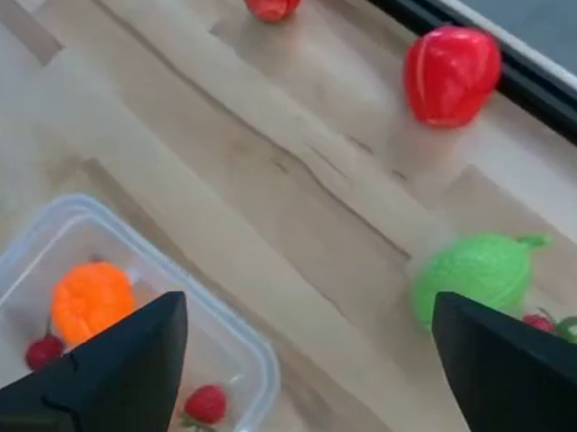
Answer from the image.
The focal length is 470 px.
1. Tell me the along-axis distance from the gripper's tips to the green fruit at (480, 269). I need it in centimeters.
13.4
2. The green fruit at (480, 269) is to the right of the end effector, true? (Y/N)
Y
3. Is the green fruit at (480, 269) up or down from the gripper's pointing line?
down
